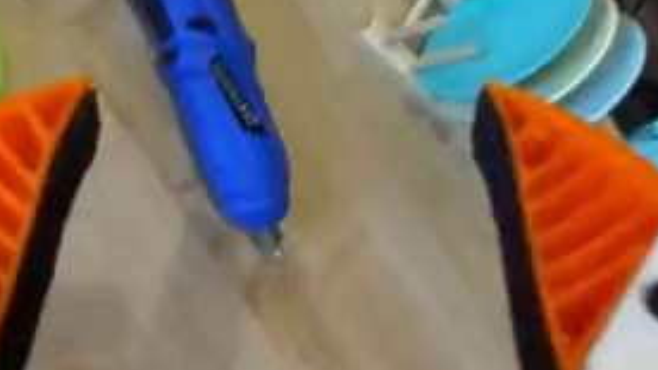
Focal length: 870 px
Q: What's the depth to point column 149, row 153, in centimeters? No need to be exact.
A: It's 49 cm away.
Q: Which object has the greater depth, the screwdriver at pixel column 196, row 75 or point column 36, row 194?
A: Looks like the screwdriver at pixel column 196, row 75.
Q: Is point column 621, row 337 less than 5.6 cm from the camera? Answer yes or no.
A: No.
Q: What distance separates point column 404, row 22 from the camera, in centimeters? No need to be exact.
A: That's 59 cm.
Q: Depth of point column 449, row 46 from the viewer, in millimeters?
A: About 565 mm.
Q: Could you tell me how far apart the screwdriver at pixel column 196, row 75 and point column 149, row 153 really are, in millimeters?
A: The distance is about 57 mm.
